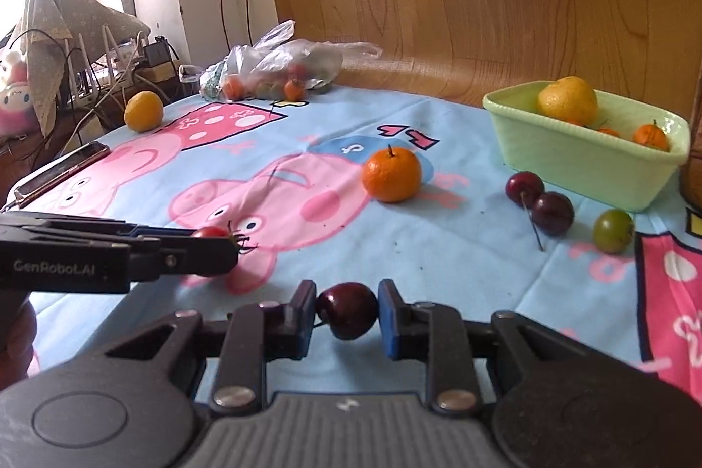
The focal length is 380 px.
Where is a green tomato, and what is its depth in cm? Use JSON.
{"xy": [613, 230], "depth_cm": 17.5}
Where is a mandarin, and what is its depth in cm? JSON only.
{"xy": [391, 174], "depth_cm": 25.0}
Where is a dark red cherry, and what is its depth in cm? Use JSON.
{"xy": [347, 310], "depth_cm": 13.4}
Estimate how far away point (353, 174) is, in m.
0.30
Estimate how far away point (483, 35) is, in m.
0.43
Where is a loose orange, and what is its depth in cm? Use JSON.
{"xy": [143, 111], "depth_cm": 50.3}
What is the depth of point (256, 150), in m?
0.38
